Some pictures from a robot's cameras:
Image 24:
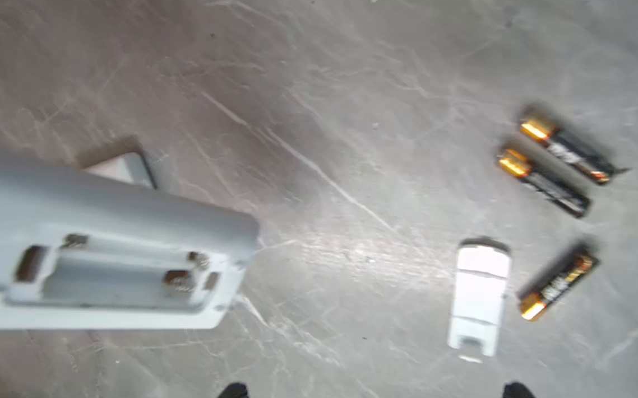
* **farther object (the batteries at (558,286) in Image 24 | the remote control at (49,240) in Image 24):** batteries
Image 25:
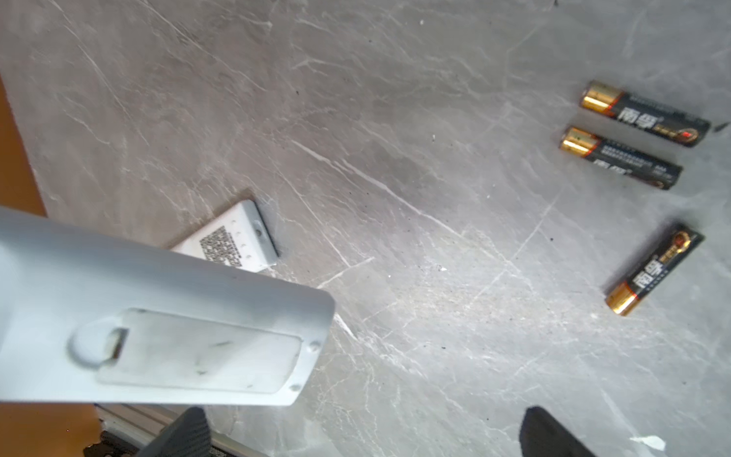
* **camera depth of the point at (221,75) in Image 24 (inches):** 8.1
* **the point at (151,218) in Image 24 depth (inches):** 5.4
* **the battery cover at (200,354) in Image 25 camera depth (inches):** 4.3
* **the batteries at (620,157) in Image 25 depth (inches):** 5.2
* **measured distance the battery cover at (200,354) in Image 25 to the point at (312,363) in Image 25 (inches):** 1.7
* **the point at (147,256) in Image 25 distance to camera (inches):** 4.0
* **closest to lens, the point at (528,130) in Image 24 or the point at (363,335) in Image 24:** point at (528,130) in Image 24
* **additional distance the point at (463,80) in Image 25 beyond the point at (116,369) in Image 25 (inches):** 2.6
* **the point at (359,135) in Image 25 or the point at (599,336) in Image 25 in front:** point at (599,336) in Image 25
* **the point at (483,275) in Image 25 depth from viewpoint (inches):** 7.2
